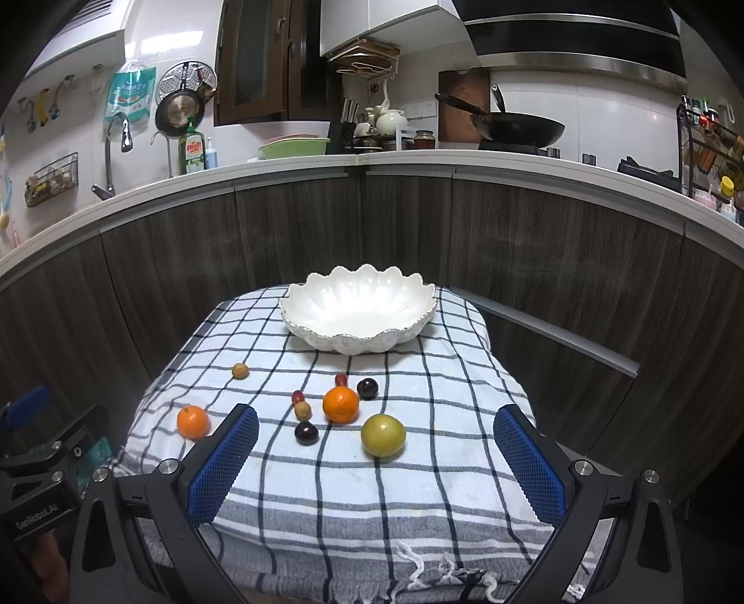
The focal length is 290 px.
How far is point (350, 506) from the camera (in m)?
0.236
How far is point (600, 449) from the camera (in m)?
0.557
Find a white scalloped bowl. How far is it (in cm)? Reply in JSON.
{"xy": [360, 311], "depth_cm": 59.3}
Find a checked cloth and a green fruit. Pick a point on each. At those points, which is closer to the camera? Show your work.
Checked cloth: at (324, 521), depth ≈ 22.1 cm
Green fruit: at (383, 435), depth ≈ 27.5 cm
Compare the depths: 22.1 < 27.5
Closer: checked cloth
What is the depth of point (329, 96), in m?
1.262
